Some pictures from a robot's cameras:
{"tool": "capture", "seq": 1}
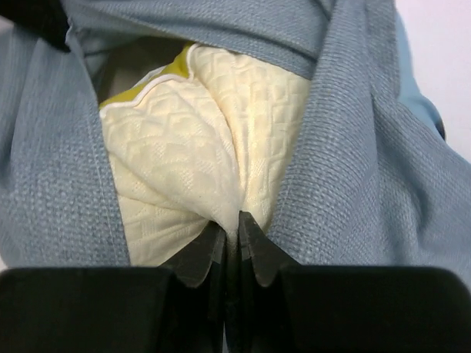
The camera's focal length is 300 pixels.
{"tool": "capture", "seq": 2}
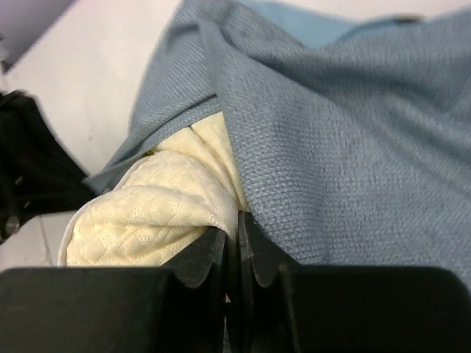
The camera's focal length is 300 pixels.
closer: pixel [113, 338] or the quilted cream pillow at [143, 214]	pixel [113, 338]
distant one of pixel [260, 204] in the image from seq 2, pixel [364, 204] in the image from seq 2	pixel [364, 204] in the image from seq 2
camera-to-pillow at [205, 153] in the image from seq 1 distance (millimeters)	133
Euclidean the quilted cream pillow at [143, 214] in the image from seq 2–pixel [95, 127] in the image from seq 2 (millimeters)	399
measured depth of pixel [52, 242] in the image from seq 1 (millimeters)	124
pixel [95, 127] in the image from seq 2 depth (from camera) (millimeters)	464
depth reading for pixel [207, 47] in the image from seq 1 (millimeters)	181
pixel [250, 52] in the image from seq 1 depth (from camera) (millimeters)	182
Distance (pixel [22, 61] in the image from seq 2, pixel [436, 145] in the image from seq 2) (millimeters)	702
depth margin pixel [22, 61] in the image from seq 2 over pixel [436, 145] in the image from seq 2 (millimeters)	378
